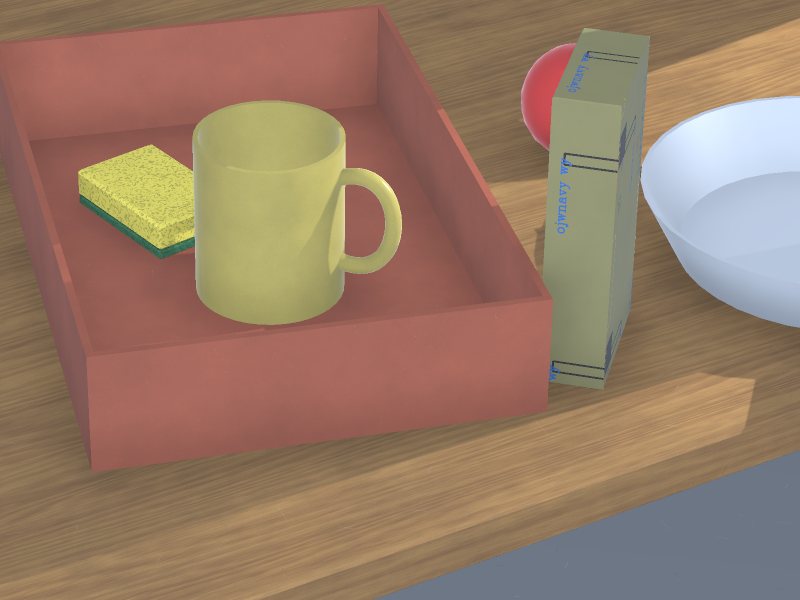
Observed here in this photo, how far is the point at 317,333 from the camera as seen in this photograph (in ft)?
5.013

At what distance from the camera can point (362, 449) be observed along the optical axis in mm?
1561

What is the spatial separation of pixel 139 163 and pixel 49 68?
102mm

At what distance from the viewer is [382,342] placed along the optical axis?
1542 mm

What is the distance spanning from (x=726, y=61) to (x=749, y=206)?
0.689 ft

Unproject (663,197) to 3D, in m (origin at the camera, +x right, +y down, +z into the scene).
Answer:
(0.164, -0.064, 1.756)

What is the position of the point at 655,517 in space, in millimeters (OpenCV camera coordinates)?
(279, 238, 3077)

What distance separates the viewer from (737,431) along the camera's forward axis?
1.584m

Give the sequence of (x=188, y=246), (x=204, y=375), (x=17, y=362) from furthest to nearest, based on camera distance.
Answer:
1. (x=188, y=246)
2. (x=17, y=362)
3. (x=204, y=375)

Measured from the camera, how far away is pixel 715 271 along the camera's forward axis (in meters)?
1.671

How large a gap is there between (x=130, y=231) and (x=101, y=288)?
0.060 metres

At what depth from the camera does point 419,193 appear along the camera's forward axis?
179.8 centimetres

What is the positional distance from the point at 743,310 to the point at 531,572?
1332 millimetres

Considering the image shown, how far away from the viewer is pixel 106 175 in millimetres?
1762

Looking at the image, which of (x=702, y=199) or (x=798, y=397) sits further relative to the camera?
(x=702, y=199)

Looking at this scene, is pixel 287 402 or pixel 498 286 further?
pixel 498 286

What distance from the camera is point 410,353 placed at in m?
1.551
